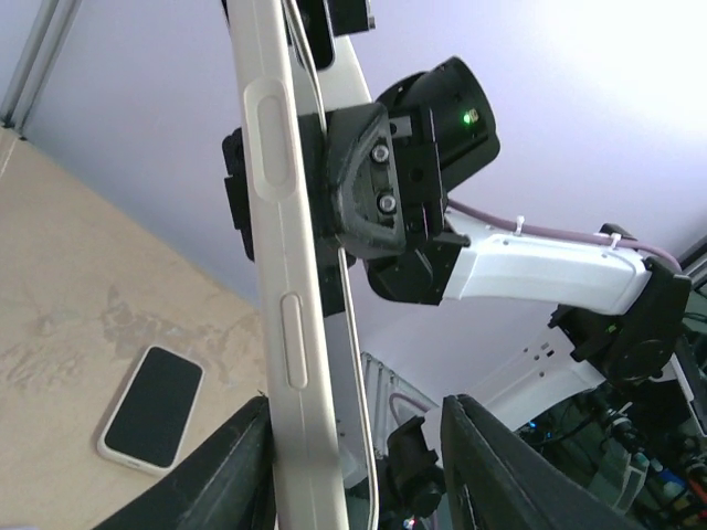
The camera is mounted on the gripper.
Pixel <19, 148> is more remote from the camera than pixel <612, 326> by 25 cm.
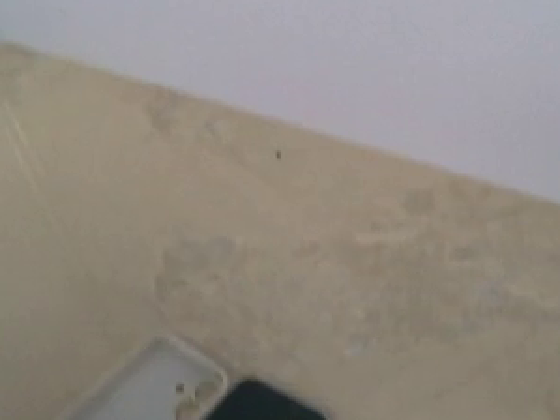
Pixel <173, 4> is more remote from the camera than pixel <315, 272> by 12 cm.
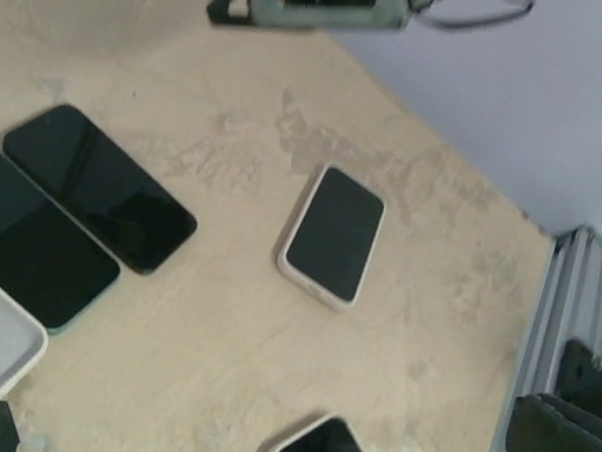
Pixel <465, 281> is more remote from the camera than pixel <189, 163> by 11 cm.
